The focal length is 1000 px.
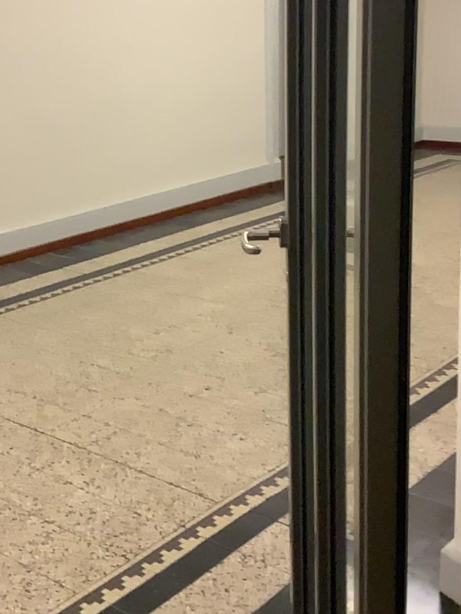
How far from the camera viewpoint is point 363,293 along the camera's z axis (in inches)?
50.9

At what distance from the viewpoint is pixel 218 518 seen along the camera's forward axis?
306cm

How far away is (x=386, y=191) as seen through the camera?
1.25 m

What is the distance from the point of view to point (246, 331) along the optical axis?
184 inches

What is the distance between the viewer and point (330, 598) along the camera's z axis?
2137mm

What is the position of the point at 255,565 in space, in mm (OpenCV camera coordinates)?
(65, 699, 2802)

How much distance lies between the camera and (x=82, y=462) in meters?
3.40

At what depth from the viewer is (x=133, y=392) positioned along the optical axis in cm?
398

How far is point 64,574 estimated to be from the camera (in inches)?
109

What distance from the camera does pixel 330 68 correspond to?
183cm

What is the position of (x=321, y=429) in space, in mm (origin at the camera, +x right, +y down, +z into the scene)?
(190, 257, 2164)
